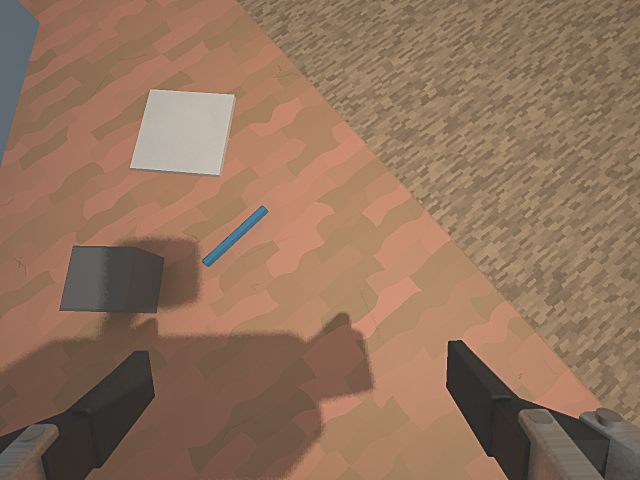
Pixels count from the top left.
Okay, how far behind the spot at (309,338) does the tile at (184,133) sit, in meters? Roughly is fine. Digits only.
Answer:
0.03
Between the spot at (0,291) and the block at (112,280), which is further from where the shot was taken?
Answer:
spot at (0,291)
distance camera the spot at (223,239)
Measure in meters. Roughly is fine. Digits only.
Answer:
0.21
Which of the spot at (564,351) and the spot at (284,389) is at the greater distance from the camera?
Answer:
spot at (564,351)
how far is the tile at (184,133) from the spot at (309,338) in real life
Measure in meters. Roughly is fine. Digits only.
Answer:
0.17
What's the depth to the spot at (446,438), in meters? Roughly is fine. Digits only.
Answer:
0.18
